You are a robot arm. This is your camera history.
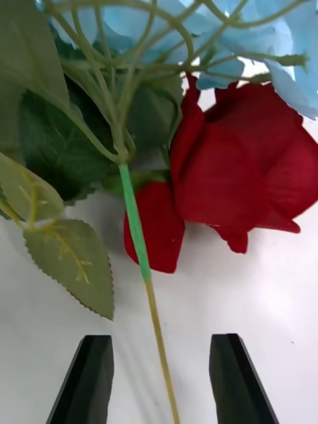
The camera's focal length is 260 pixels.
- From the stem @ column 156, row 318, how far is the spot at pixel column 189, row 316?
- About 0.7in.
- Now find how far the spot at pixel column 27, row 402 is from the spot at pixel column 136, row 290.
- About 2.8in.
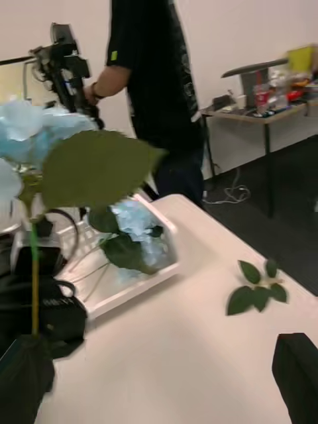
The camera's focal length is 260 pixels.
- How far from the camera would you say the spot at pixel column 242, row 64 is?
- About 82.5in.
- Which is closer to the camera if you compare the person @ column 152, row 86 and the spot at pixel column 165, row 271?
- The spot at pixel column 165, row 271.
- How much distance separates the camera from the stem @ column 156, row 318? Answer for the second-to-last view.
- About 5.6in.
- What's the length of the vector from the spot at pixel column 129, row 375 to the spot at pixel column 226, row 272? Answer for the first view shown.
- About 3.0in.
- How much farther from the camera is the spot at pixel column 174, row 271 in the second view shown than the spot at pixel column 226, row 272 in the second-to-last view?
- 17.7in.
